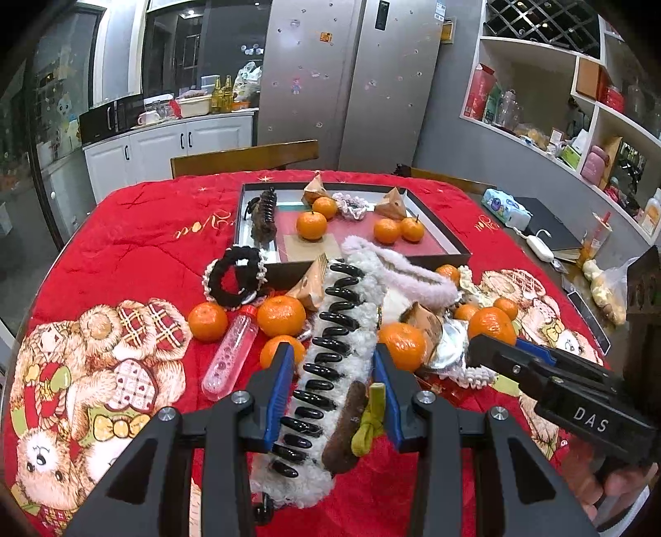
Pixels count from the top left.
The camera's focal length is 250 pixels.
excess range of pixel (207, 222) relative to pixel (279, 444) (centimetres) ... 26.7
pixel (444, 353) observed depth (centimetres) ... 20.9
depth at pixel (193, 279) (centimetres) ... 27.0
pixel (245, 249)/pixel (243, 200) closer to camera ... pixel (245, 249)
